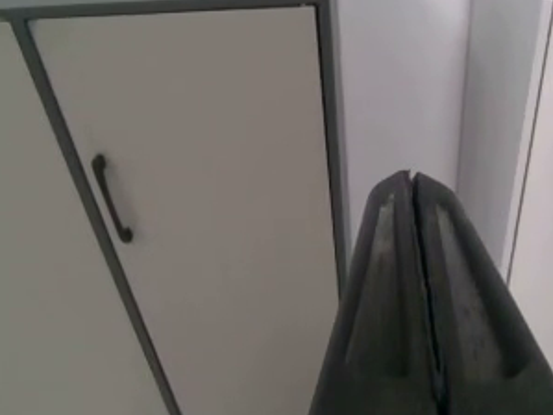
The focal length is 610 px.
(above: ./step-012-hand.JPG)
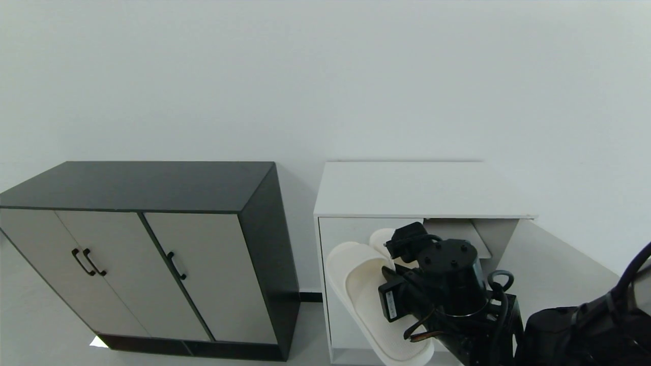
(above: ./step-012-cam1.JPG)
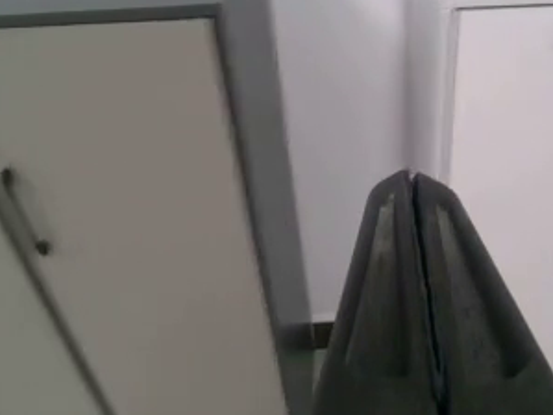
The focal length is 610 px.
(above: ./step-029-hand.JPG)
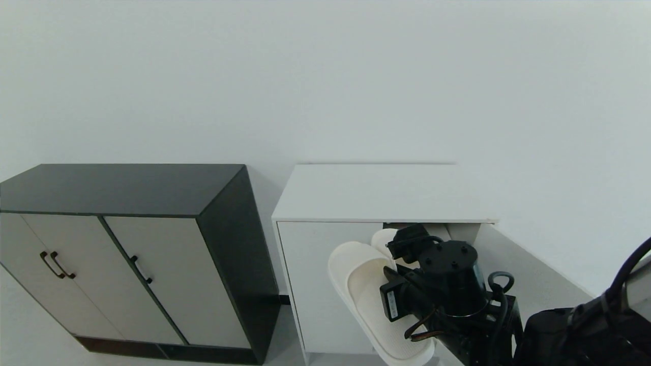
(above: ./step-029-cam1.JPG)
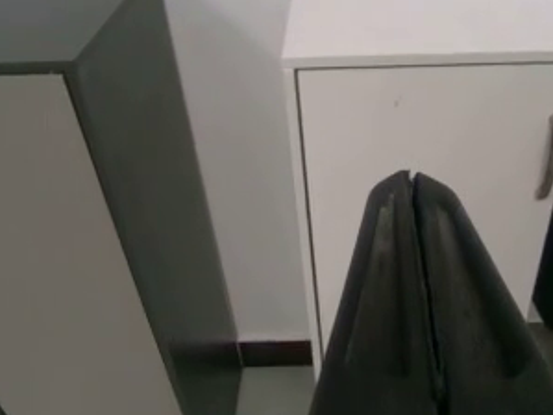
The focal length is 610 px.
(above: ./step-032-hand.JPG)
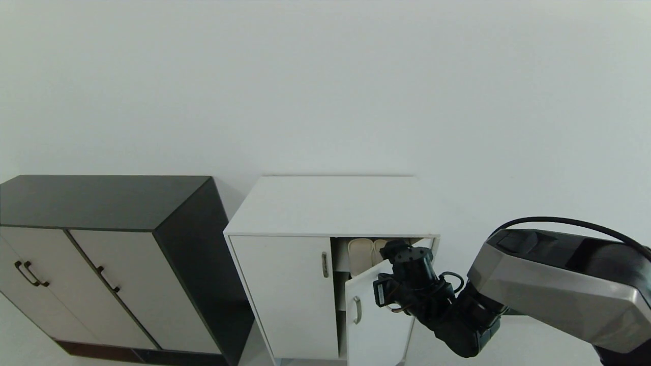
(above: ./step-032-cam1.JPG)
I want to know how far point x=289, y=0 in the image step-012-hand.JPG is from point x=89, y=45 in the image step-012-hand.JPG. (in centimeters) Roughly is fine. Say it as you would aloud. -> Seventeen centimetres.
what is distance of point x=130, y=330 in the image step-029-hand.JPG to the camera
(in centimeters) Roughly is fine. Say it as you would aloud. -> Seventy-four centimetres.
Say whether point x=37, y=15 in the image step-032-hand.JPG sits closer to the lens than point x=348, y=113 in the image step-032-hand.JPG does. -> Nope.
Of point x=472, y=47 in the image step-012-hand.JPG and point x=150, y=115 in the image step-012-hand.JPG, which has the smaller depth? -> Point x=150, y=115 in the image step-012-hand.JPG.
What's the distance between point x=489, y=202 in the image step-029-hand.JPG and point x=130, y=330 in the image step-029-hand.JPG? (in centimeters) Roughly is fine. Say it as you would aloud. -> Forty-four centimetres.
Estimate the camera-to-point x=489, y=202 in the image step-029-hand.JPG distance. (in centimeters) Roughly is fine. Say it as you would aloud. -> Fifty-nine centimetres.
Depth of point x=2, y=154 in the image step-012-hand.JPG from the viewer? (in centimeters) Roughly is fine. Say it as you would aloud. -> Sixty-two centimetres.
